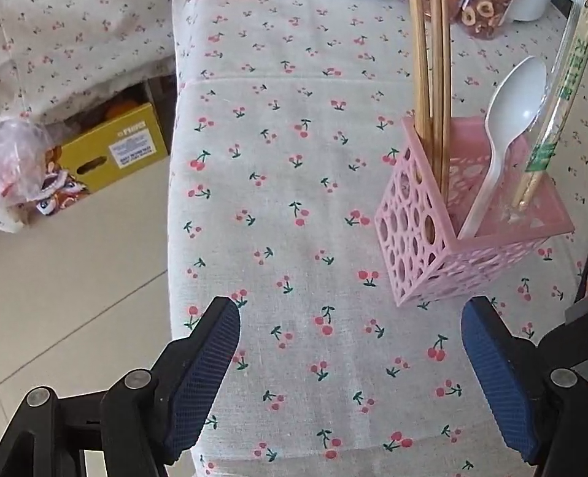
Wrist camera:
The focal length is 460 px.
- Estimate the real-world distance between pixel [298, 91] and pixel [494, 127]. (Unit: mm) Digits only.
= 191
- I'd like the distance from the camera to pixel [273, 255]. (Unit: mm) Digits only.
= 252
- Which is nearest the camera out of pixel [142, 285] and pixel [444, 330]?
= pixel [444, 330]
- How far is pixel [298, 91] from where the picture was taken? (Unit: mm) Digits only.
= 317
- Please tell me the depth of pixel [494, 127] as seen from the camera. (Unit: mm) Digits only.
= 174
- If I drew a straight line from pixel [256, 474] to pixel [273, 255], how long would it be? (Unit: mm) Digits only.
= 142
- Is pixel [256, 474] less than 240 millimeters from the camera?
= Yep
